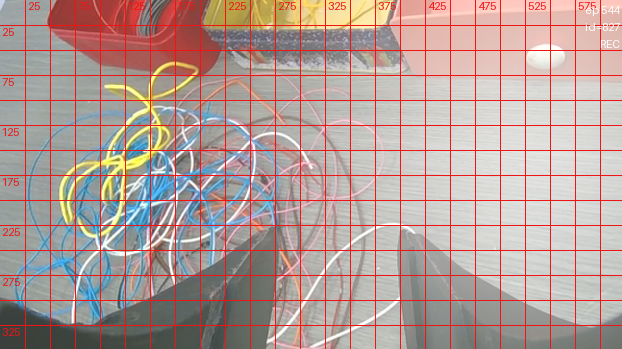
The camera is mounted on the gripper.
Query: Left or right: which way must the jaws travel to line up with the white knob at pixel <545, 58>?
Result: That's right.
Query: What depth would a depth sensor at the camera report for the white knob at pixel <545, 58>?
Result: 25.7 cm.
